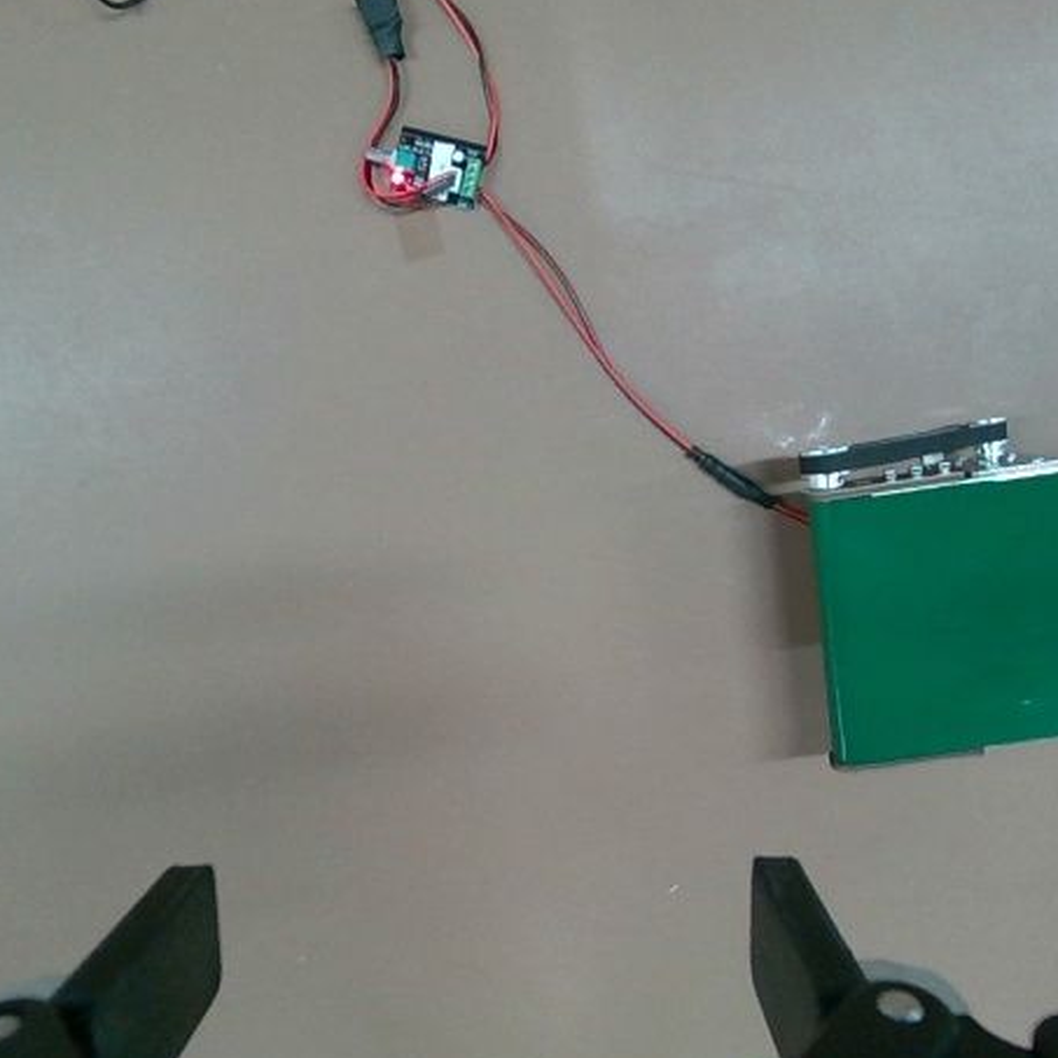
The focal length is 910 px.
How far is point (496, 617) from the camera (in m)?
0.56
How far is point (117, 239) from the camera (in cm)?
52.2
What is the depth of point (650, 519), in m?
0.55
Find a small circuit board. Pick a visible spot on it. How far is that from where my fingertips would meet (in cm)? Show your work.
Where the fingertips would meet: pixel (490, 882), depth ≈ 16.4 cm
Small circuit board: pixel (428, 157), depth ≈ 50.7 cm
Ahead = object depth - fingertip depth = 50.7 - 16.4 = 34.3 cm
Right of the fingertips ≈ -5.6 cm
Down from the fingertips ≈ -27.7 cm
Total distance = √(ahead² + right² + down²) = √(34.3² + (-5.6)² + (-27.7)²) = 44.4 cm
